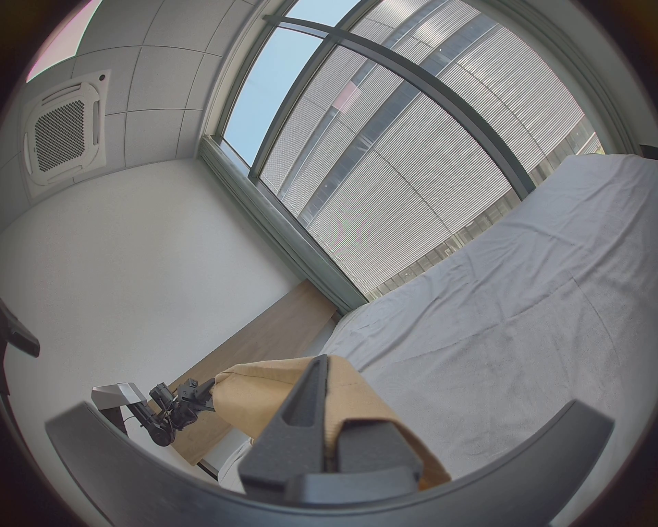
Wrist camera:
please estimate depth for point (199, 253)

About 1.209m.

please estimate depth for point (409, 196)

About 1.049m.

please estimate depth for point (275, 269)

About 1.563m.

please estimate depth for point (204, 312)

About 1.004m.

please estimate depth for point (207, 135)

About 1.579m.

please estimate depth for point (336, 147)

About 1.169m.

